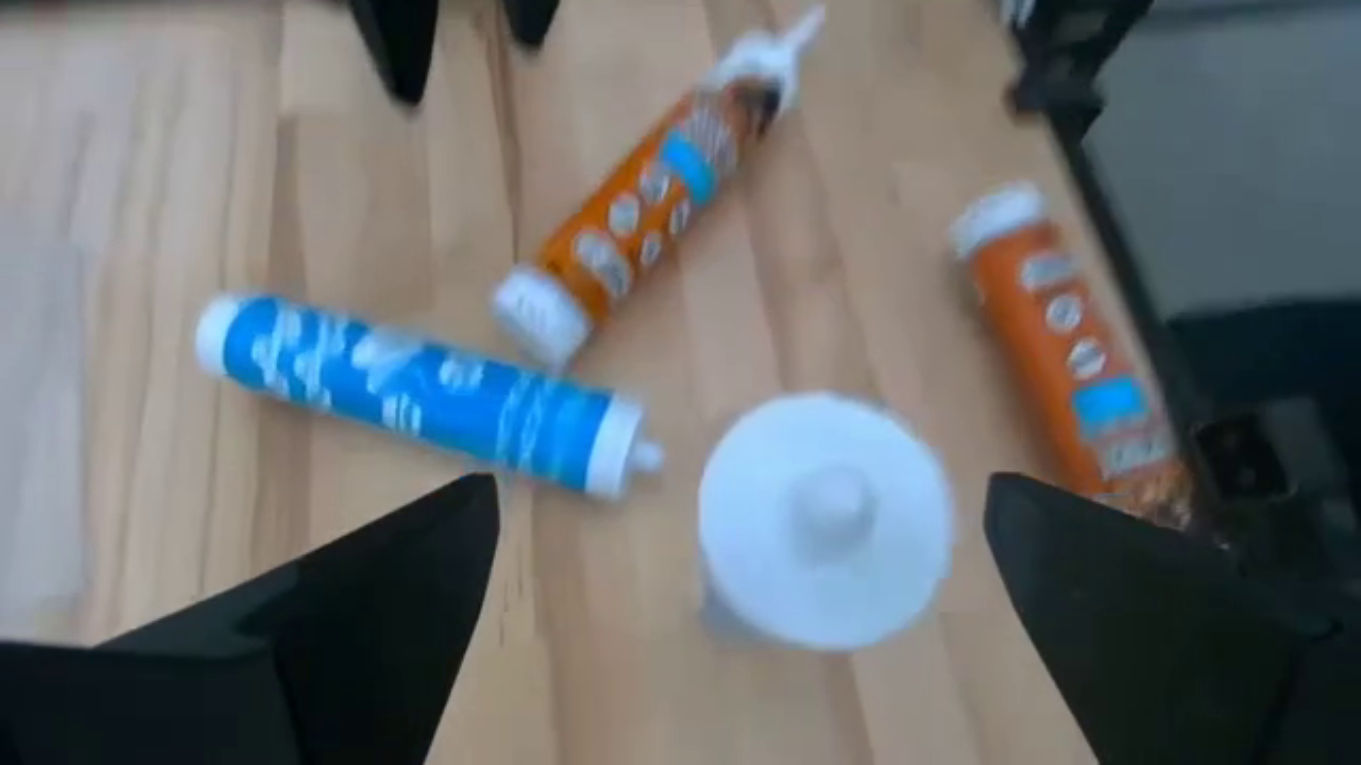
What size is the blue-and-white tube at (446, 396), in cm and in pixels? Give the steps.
Actual size: about 22.9 cm
Opposite edges: (201, 323), (659, 460)
Size in pixels = sqrt((659 - 201)^2 + (460 - 323)^2) = 478 px
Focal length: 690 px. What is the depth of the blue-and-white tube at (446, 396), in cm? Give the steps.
Depth = focal length * actual size / size in pixels = 690 * 22.9 / 478 = 33.1 cm
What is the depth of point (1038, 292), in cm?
33.8
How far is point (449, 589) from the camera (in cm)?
8.8
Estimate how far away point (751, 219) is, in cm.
40.5
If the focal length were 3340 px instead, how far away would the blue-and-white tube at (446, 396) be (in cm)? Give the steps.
Depth = focal length * actual size / size in pixels = 3340 * 22.9 / 478 = 160.0 cm
